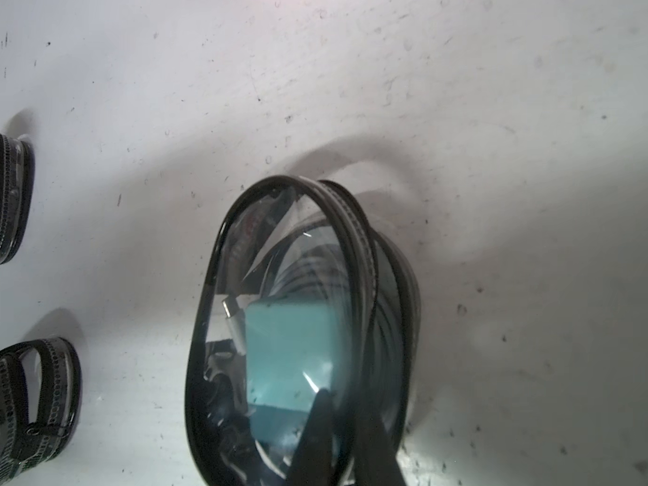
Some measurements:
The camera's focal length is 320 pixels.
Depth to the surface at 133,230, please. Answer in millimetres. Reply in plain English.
208 mm from the camera.
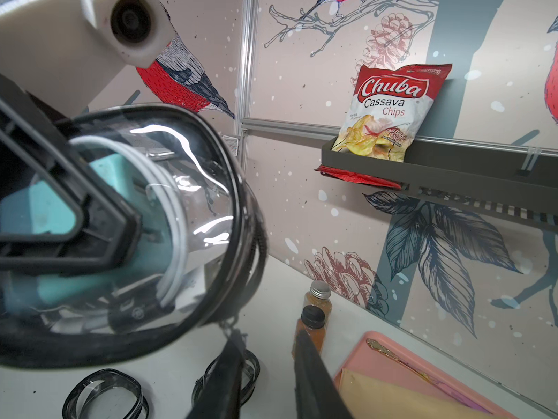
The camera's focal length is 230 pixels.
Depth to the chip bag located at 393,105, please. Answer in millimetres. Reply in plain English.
486 mm from the camera.
